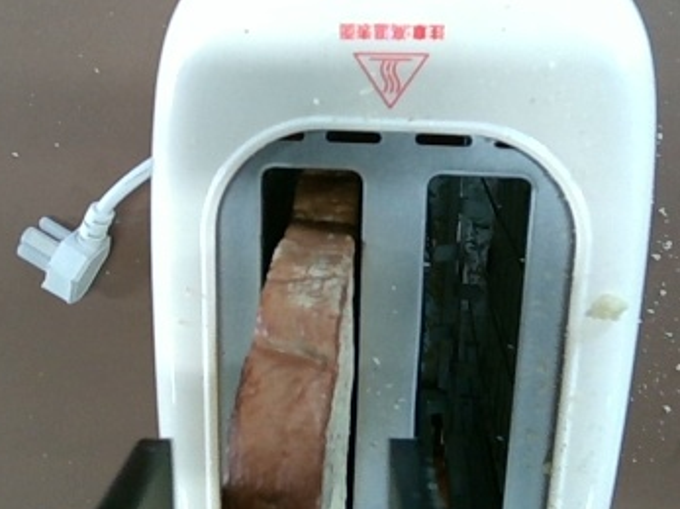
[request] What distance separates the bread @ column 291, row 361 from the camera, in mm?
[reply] roughly 152 mm
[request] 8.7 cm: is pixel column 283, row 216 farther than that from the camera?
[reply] yes
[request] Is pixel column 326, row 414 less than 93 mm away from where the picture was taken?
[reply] no
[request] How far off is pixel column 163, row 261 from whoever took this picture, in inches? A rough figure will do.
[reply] roughly 8 in
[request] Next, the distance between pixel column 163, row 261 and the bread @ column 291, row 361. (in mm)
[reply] roughly 60 mm
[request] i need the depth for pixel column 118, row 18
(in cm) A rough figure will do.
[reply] roughly 33 cm
